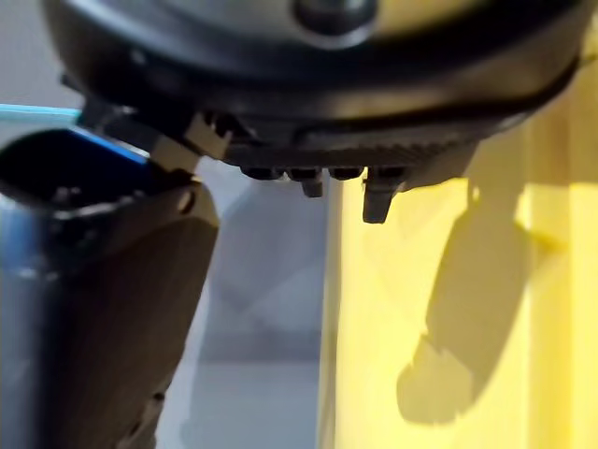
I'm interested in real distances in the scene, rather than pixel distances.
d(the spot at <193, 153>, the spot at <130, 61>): 0.02m
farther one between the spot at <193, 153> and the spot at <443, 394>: The spot at <443, 394>
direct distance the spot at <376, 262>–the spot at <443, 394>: 0.08m
